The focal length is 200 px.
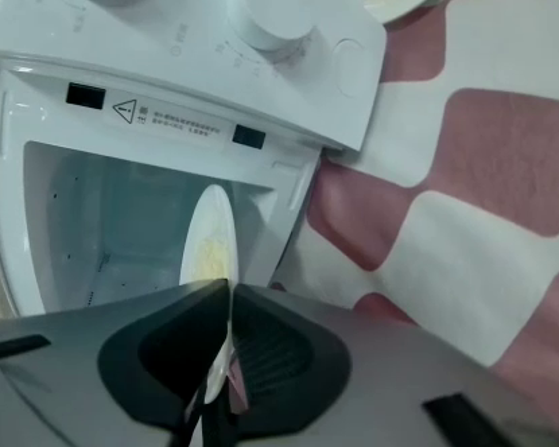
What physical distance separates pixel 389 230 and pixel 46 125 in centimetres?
22.0

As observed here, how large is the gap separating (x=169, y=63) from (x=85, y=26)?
0.040 m

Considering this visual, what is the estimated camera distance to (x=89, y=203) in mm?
234

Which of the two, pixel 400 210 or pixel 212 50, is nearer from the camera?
pixel 212 50

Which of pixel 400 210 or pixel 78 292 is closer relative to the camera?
pixel 400 210

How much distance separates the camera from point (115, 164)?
26.5cm

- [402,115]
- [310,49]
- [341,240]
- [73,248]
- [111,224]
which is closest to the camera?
[310,49]

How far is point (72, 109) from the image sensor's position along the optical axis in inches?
2.38

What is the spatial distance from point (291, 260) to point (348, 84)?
162 millimetres

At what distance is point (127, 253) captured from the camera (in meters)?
0.360

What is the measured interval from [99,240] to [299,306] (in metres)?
0.399

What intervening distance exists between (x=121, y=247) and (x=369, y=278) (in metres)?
0.434

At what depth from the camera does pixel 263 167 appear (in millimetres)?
141

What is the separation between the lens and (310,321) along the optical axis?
0.077 meters

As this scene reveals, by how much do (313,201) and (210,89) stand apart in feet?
0.453

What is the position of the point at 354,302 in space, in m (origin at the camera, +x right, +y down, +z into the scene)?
(0.056, 0.058, 0.152)

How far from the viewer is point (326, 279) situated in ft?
0.572

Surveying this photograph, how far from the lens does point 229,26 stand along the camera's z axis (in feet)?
0.193

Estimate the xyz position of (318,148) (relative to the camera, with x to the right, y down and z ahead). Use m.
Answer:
(0.033, -0.058, 0.157)

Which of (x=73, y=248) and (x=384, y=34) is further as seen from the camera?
(x=73, y=248)

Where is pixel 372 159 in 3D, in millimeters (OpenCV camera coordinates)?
(70, -44, 142)

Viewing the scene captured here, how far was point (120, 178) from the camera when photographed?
282 millimetres

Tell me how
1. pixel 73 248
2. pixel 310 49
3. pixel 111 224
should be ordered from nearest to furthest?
1. pixel 310 49
2. pixel 73 248
3. pixel 111 224
